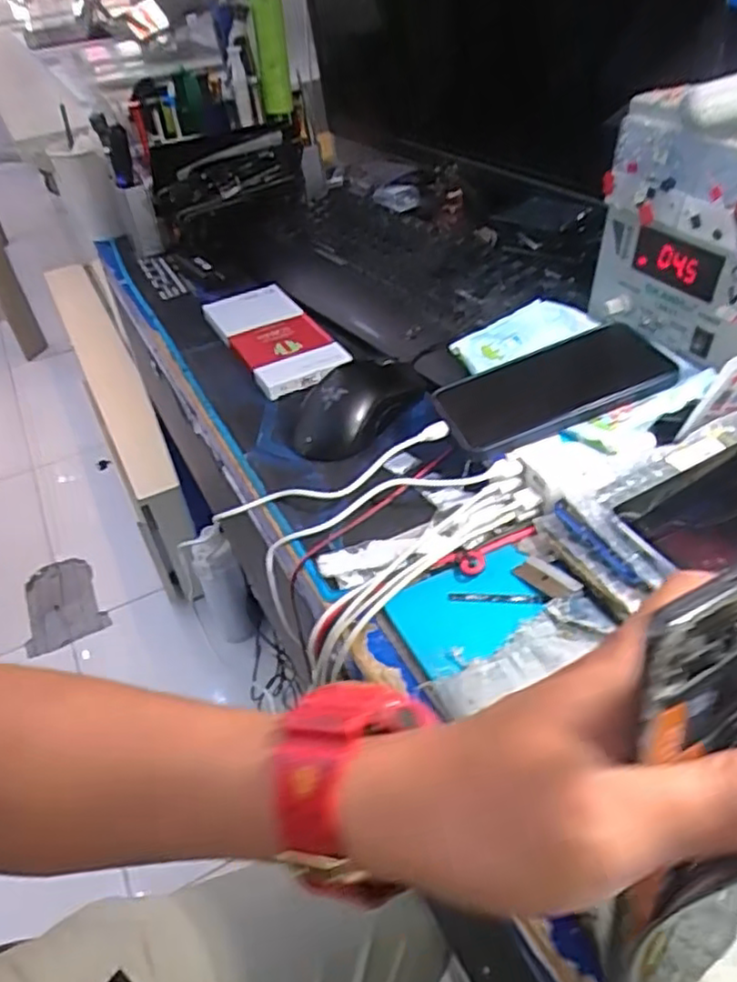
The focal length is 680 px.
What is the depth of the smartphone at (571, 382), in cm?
48.2
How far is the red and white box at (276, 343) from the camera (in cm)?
65.6
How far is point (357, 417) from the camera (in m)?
0.535
